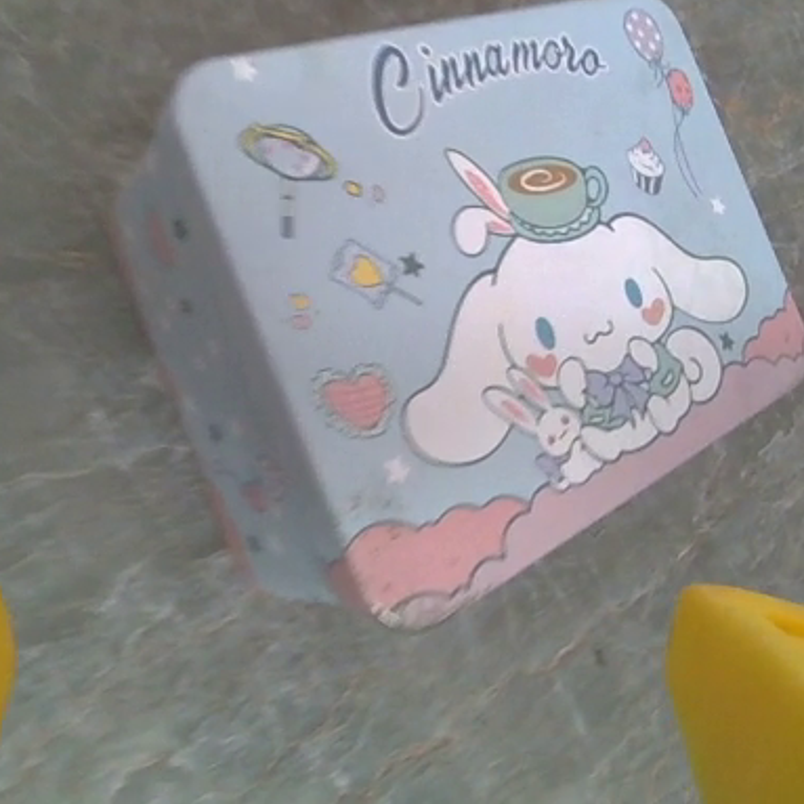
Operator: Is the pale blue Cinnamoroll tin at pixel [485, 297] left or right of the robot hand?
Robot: right
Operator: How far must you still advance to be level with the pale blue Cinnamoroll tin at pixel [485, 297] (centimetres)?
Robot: 11.0
